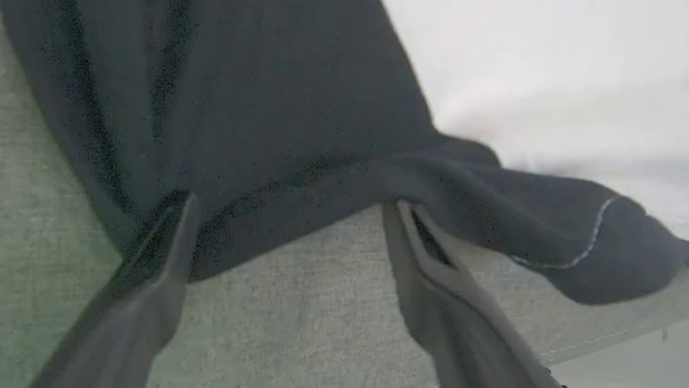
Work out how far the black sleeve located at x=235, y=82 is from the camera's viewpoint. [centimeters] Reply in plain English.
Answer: In this image, the depth of the black sleeve located at x=235, y=82 is roughly 12.1 centimeters.
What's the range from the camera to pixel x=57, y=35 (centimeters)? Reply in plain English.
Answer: Pixel x=57, y=35 sits 9.8 centimeters from the camera.
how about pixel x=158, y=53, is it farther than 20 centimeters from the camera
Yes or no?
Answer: no
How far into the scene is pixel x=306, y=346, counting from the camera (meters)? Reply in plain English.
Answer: The distance from the camera to pixel x=306, y=346 is 0.154 meters.
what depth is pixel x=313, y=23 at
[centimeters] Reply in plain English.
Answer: Looking through the camera, pixel x=313, y=23 is about 13.1 centimeters away.
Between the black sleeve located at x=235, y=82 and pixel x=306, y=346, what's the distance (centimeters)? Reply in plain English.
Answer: From the black sleeve located at x=235, y=82 to pixel x=306, y=346 it is 8.6 centimeters.
